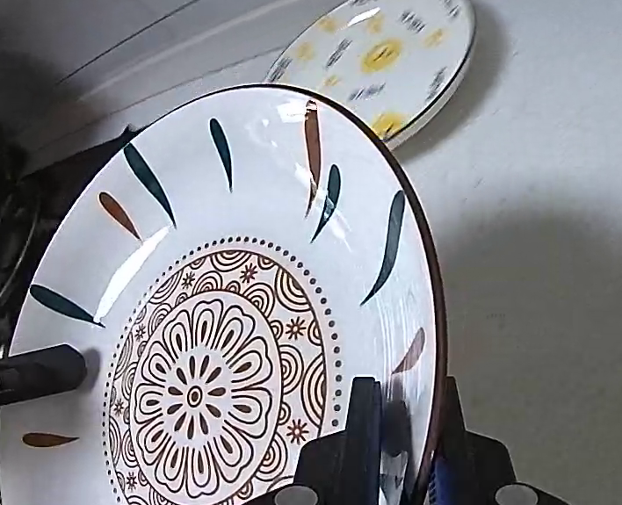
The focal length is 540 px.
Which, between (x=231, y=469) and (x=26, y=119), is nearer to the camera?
(x=231, y=469)

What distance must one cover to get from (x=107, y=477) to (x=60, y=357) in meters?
0.059

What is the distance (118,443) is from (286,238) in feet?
0.376

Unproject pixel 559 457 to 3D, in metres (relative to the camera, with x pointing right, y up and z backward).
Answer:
(0.118, -0.100, -0.228)

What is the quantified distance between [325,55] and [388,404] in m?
0.447

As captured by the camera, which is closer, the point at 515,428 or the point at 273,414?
the point at 273,414

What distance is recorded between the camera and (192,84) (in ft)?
2.218

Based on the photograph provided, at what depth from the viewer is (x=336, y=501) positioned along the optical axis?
86 mm

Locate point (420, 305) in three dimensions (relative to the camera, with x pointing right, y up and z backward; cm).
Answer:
(2.5, -1.2, -12.3)

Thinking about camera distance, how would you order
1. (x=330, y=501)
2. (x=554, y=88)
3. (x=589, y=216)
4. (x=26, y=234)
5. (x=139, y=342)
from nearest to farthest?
(x=330, y=501) → (x=139, y=342) → (x=589, y=216) → (x=554, y=88) → (x=26, y=234)

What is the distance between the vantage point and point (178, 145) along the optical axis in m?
0.231

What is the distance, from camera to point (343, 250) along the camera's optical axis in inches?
6.89

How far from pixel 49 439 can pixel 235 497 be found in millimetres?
108

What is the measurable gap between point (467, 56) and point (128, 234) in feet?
0.902

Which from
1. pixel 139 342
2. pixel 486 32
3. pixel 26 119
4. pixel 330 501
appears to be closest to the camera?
pixel 330 501

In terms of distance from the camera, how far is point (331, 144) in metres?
0.176

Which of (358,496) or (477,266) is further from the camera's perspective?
(477,266)

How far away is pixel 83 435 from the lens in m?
0.221

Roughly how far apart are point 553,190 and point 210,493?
25.1 cm

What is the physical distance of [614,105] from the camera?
0.975 ft

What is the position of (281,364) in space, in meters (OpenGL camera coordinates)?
(-0.010, -0.037, -0.179)

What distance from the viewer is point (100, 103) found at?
2.713ft

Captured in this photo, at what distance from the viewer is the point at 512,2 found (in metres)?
0.400
